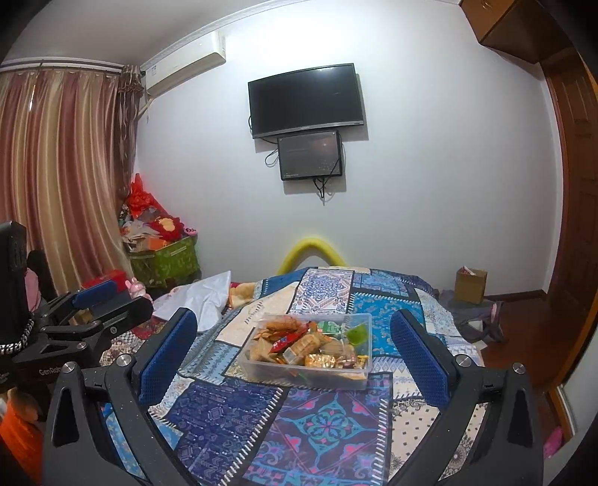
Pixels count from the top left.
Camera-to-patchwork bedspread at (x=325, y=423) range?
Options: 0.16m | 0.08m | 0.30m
0.30m
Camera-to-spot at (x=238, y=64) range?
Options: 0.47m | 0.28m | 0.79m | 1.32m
1.32m
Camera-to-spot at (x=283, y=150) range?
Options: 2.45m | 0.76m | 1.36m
1.36m
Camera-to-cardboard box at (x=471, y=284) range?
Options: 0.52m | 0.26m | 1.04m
1.04m
